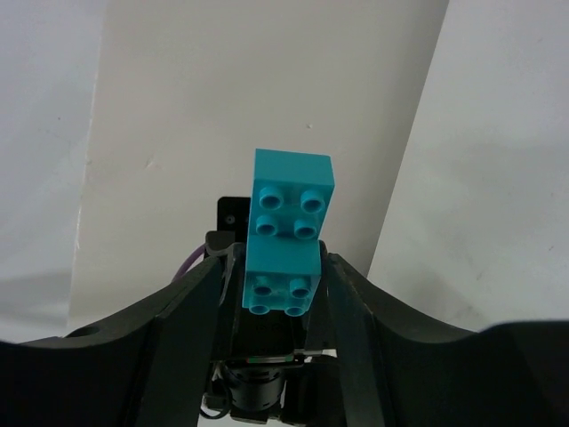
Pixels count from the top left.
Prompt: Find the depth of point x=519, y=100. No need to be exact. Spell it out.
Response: thirty-five centimetres

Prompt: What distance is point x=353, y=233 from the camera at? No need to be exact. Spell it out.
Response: seventy-one centimetres

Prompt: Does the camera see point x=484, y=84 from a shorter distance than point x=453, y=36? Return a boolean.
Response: true

